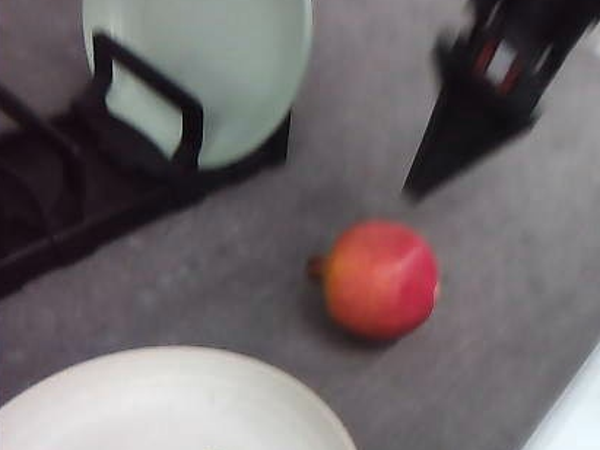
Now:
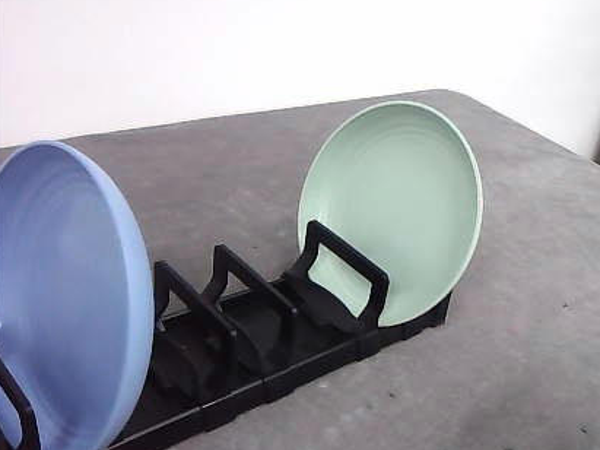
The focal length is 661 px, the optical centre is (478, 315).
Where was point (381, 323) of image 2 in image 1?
[202, 164]
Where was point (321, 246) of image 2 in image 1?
[117, 67]
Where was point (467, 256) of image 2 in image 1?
[297, 80]
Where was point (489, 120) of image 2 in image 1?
out of view
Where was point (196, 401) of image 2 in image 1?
out of view
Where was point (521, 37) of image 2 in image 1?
out of view
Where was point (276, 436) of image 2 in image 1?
[77, 305]
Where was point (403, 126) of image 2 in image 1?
out of view
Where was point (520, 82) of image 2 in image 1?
out of view
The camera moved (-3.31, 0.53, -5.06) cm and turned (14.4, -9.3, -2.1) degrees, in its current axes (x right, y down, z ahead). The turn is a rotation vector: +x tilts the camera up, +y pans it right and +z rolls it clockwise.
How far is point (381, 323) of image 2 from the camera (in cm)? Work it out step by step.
In image 1: (202, 164)
Lens distortion: small
Corrected for the turn = (202, 164) rotated by (-14.4, 9.3, 2.1) degrees = (329, 329)
Shift in x = 329 - 381 = -52 px
Pixels from centre = 329 - 478 = -149 px
Depth = (focal length × move right - pixels from centre × move ahead) / shift = (661 × (-3.31) - (-149) × (-5.06)) / (-52) = (-2187.91 - 753.94) / (-52) = -2941.85 / (-52) = 56.6 cm
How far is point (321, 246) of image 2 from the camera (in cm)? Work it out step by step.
In image 1: (117, 67)
Lens distortion: small
Corrected for the turn = (117, 67) rotated by (-14.4, 9.3, 2.1) degrees = (267, 244)
Shift in x = 267 - 321 = -54 px
Pixels from centre = 267 - 478 = -211 px
Depth = (focal length × move right - pixels from centre × move ahead) / shift = (661 × (-3.31) - (-211) × (-5.06)) / (-54) = (-2187.91 - 1067.66) / (-54) = -3255.57 / (-54) = 60.3 cm
